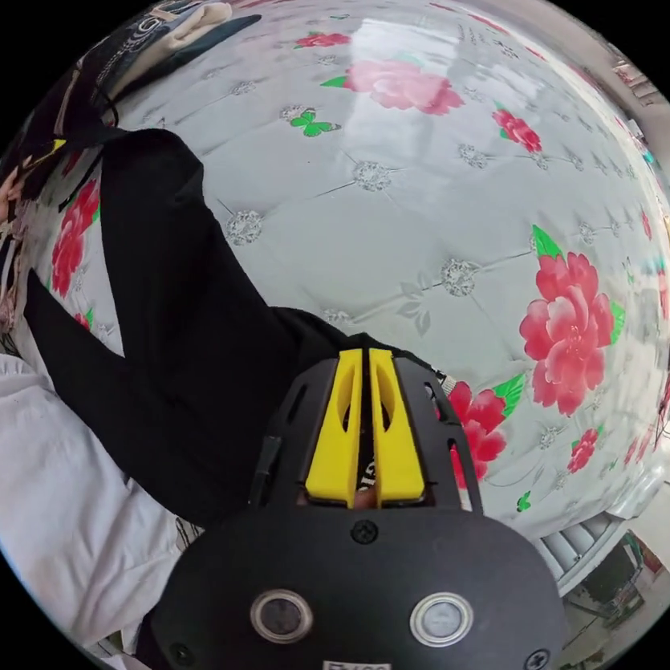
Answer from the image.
Input: What is the distance between the camera and point (547,278)?
Output: 18.2 cm
Input: What is the distance between the camera and point (366,250)?
Output: 19.2 cm
Input: What is the distance between the camera and point (513,257)?
Output: 18.4 cm
Input: What is the distance between the camera and point (358,178)?
Output: 18.7 cm
Input: What is the distance between the camera and point (464,354)?
Output: 19.3 cm
Input: What is the distance between the camera and point (273,225)?
Output: 19.3 cm
Input: i need the depth for point (505,202)
Output: 18.0 cm
Input: What's the distance between point (513,257) and point (505,202)?
Output: 6.6 cm
